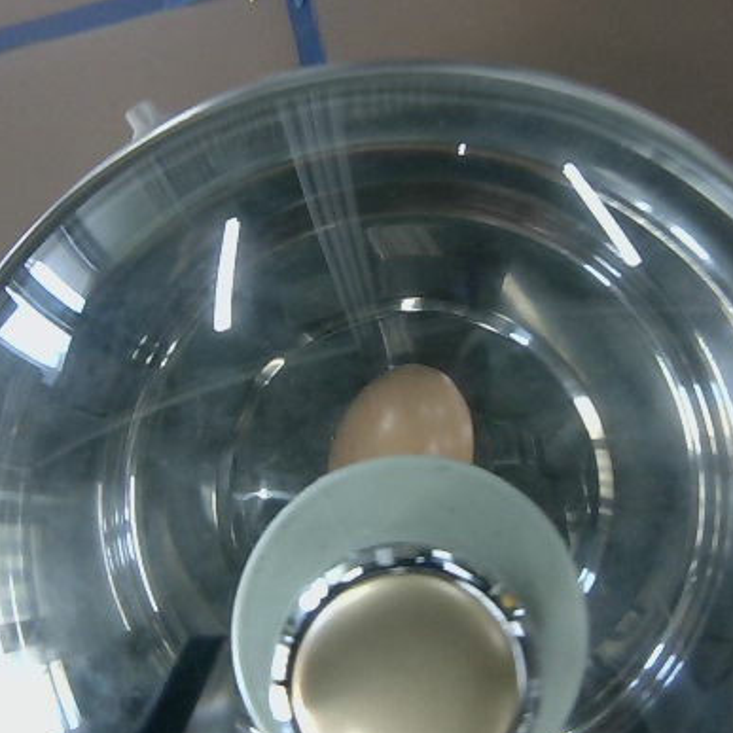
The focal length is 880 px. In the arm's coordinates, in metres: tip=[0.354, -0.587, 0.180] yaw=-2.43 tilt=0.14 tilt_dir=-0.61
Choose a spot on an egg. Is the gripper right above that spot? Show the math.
Egg: pixel (411, 413)
Going straight down, the gripper lands at: (480, 656)
Error right in the image ≈ -0.016 m
Error up in the image ≈ 0.039 m
Image right, in the arm's axes = (cos(yaw), sin(yaw)) = (cos(-2.43), sin(-2.43)) = (-0.757, -0.653)
Image up, in the arm's axes = (-sin(yaw), cos(yaw)) = (0.653, -0.757)
Move = error right · image right + error up · image up = -0.016 · (-0.757, -0.653) + 0.039 · (0.653, -0.757) = (0.038, -0.019) m
Target = tip + move = (0.354, -0.587) + (0.038, -0.019) = (0.392, -0.606) m
Distance to move = √(0.038² + (-0.019)²) = 0.042 m
Lined up (within 0.02 m)? 0.042 ≥ 0.02, so no
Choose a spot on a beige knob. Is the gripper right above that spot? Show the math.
Beige knob: pixel (406, 692)
Going straight down, the gripper lands at: (480, 656)
Error right in the image ≈ -0.013 m
Error up in the image ≈ -0.002 m
Image right, in the arm's axes = (cos(yaw), sin(yaw)) = (cos(-2.43), sin(-2.43)) = (-0.757, -0.653)
Image up, in the arm's axes = (-sin(yaw), cos(yaw)) = (0.653, -0.757)
Move = error right · image right + error up · image up = -0.013 · (-0.757, -0.653) + (-0.002) · (0.653, -0.757) = (0.009, 0.010) m
Target = tip + move = (0.354, -0.587) + (0.009, 0.010) = (0.363, -0.577) m
Distance to move = √(0.009² + 0.010²) = 0.013 m
Lined up (within 0.02 m)? 0.013 < 0.02, so yes
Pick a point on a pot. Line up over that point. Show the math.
Pot: pixel (677, 385)
Going straight down, the gripper lands at: (480, 656)
Error right in the image ≈ 0.060 m
Error up in the image ≈ 0.047 m
Image right, in the arm's axes = (cos(yaw), sin(yaw)) = (cos(-2.43), sin(-2.43)) = (-0.757, -0.653)
Image up, in the arm's axes = (-sin(yaw), cos(yaw)) = (0.653, -0.757)
Move = error right · image right + error up · image up = 0.060 · (-0.757, -0.653) + 0.047 · (0.653, -0.757) = (-0.015, -0.075) m
Target = tip + move = (0.354, -0.587) + (-0.015, -0.075) = (0.339, -0.662) m
Distance to move = √((-0.015)² + (-0.075)²) = 0.076 m
Lined up before the move (within 0.02 m)? 0.076 ≥ 0.02, so no
